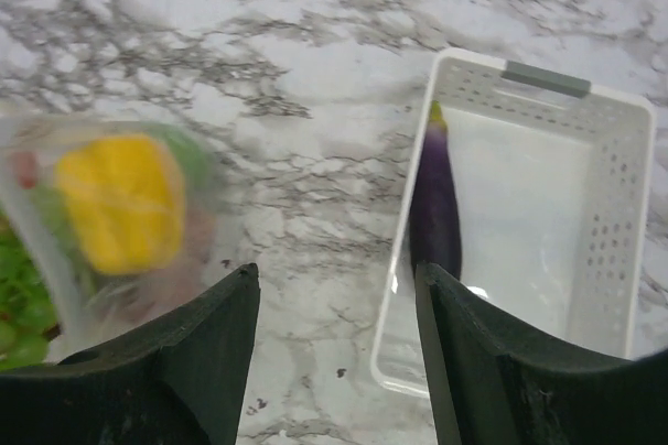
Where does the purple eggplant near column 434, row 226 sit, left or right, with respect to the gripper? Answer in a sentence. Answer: In the photo, the purple eggplant near column 434, row 226 is found to the right of the gripper.
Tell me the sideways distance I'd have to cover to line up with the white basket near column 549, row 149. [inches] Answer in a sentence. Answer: Compared with the fingertips, the white basket near column 549, row 149 sits off to the side by 8.4 in to the right.
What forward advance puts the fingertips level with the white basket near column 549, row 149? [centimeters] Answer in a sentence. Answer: Counting only the direction the gripper points, the white basket near column 549, row 149 is ahead of the jaw tips by 27.2 cm.
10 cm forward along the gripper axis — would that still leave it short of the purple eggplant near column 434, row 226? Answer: Yep.
